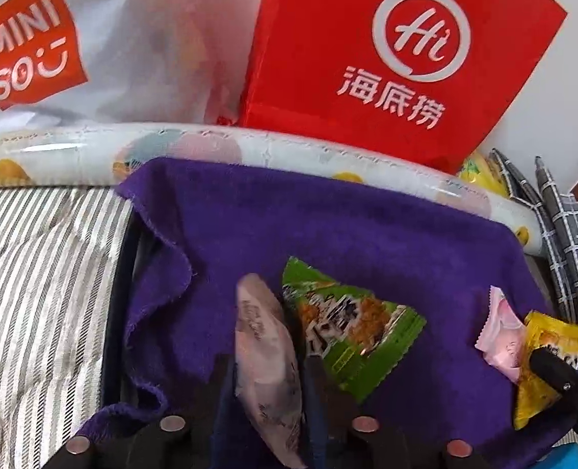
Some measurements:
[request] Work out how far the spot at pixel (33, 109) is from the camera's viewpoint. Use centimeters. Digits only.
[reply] 15.5
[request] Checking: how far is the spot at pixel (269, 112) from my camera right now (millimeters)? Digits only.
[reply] 244
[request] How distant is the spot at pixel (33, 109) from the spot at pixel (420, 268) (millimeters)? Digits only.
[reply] 311
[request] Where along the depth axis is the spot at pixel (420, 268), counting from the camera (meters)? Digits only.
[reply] 0.226
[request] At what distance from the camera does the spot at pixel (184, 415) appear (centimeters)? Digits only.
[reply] 7.0
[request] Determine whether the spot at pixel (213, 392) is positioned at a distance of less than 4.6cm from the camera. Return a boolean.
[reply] False
